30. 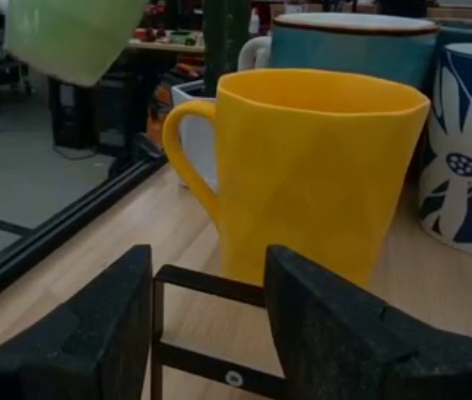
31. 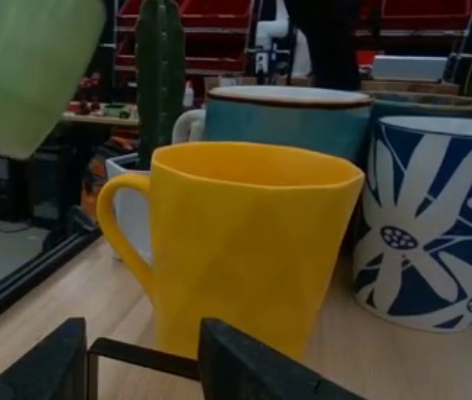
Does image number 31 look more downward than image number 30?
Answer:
no
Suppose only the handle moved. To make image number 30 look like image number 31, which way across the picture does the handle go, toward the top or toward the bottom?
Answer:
toward the bottom
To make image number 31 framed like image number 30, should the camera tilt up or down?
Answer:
down
